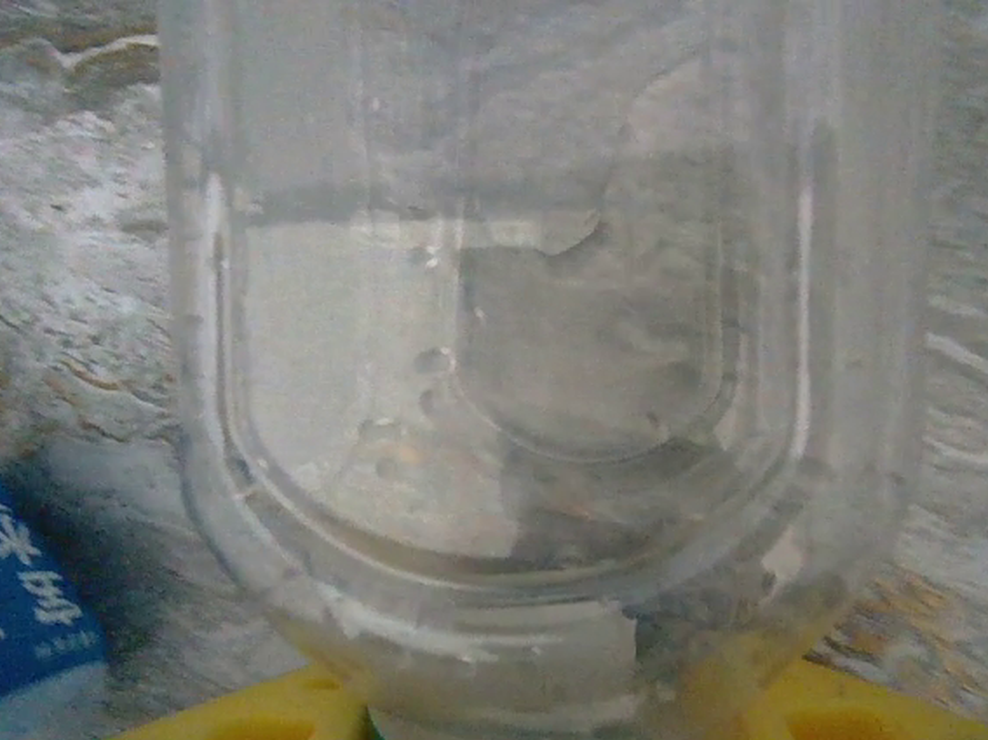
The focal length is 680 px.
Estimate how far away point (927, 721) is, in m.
0.067
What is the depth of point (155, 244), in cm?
11.4
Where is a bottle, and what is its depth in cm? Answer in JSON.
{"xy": [548, 282], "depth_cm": 9.9}
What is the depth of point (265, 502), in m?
0.112
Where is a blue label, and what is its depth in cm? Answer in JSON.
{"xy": [40, 634], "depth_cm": 9.6}
